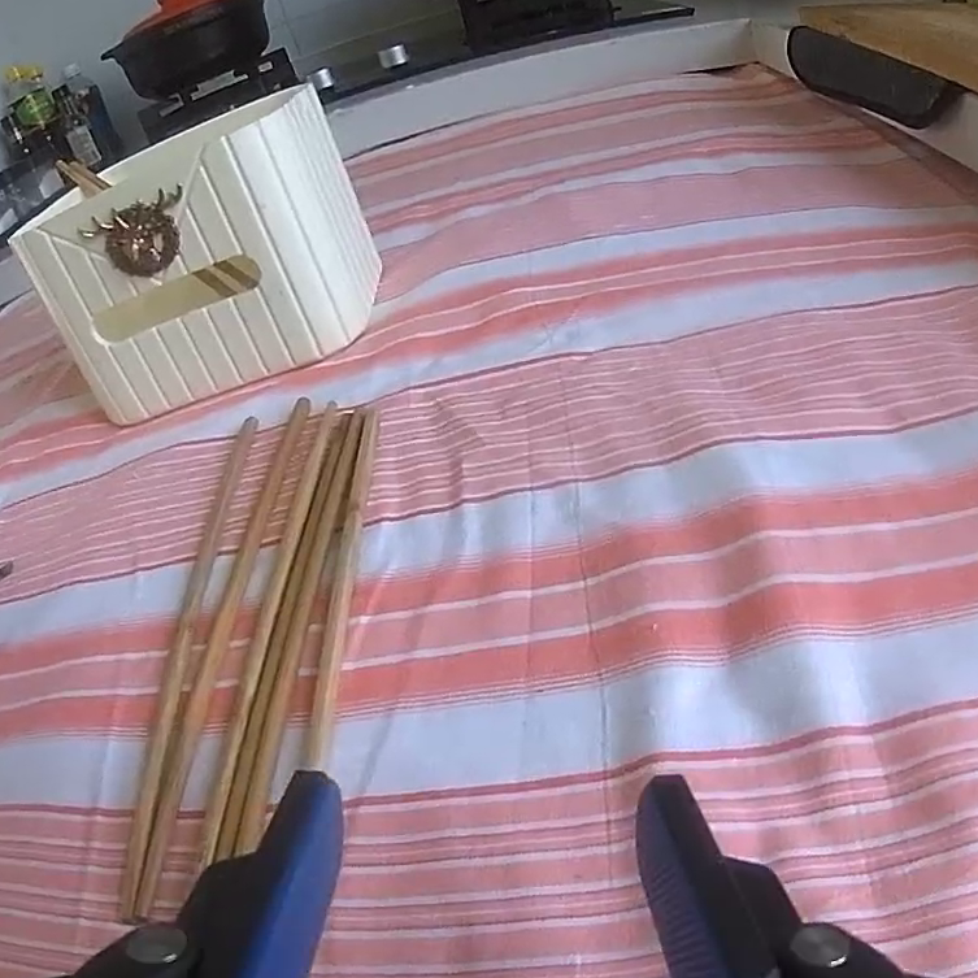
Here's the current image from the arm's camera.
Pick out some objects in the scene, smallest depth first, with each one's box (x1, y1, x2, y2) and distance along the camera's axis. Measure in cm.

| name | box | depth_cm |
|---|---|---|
| wooden chopstick | [200, 410, 339, 866] | 20.0 |
| wooden chopstick | [118, 417, 258, 922] | 20.4 |
| wooden chopstick | [231, 413, 361, 853] | 20.5 |
| wooden chopstick | [303, 407, 379, 771] | 20.9 |
| wooden chopstick | [135, 399, 312, 916] | 23.1 |
| white plastic box | [12, 86, 381, 423] | 35.0 |

